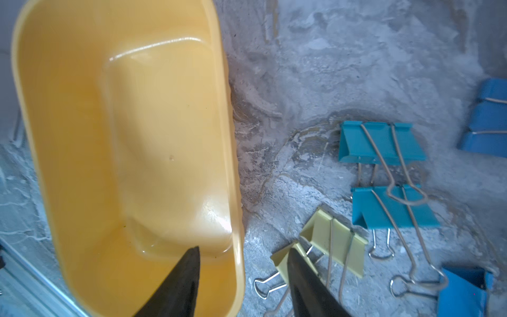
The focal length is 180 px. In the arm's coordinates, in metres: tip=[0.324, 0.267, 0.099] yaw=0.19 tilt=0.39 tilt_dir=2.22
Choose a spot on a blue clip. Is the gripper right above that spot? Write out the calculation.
Blue clip: at (356, 151)
Going straight down, the gripper lands at: (248, 243)
Gap right in the image ≈ 0.076 m
Gap up in the image ≈ 0.051 m
Image right, in the arm's axes = (cos(yaw), sin(yaw)) = (cos(0.19), sin(0.19)) = (0.982, 0.189)
Image up, in the arm's axes = (-sin(yaw), cos(yaw)) = (-0.189, 0.982)
Move = gap right * image right + gap up * image up = 0.076 * (0.982, 0.189) + 0.051 * (-0.189, 0.982) = (0.065, 0.064) m
Target = tip + move = (0.324, 0.267) + (0.065, 0.064) = (0.389, 0.331) m
Length of the move = sqrt(0.065^2 + 0.064^2) = 0.091 m
Lined up (within 0.02 m)? 0.091 >= 0.02, so no
